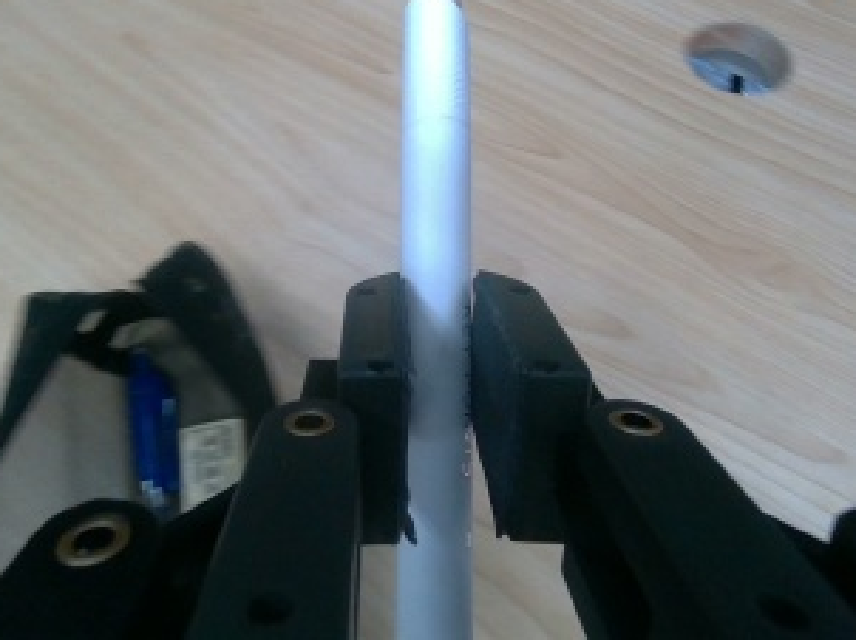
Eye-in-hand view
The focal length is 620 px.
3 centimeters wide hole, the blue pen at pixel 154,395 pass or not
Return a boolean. True
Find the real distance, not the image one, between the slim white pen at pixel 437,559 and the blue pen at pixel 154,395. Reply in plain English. As the crow flies, the slim white pen at pixel 437,559 to the blue pen at pixel 154,395 is 18.3 centimeters.
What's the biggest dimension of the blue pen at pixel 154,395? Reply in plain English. Measured end to end, the blue pen at pixel 154,395 is approximately 5.8 centimeters.
